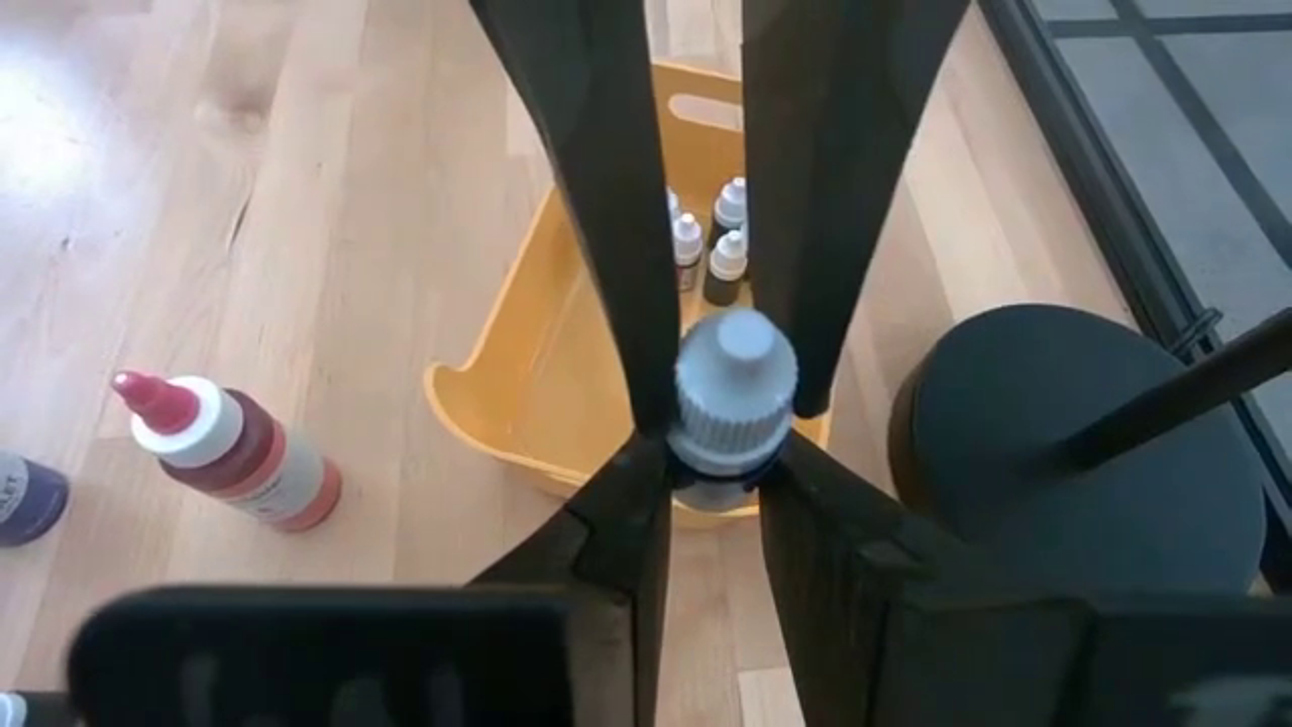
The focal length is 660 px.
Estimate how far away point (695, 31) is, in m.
0.443
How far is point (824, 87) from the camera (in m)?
0.072
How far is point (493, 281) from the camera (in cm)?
34.6
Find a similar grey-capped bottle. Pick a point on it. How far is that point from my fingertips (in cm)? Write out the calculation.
Where the fingertips would meet: pixel (706, 471), depth ≈ 10.9 cm
Similar grey-capped bottle: pixel (733, 394), depth ≈ 8.2 cm
Ahead = object depth - fingertip depth = 8.2 - 10.9 = -2.7 cm
Right of the fingertips ≈ 0.1 cm
Down from the fingertips ≈ -1.4 cm
Straight-line distance = sqrt(ahead^2 + right^2 + down^2) = sqrt((-2.7)^2 + 0.1^2 + (-1.4)^2) = 3.0 cm
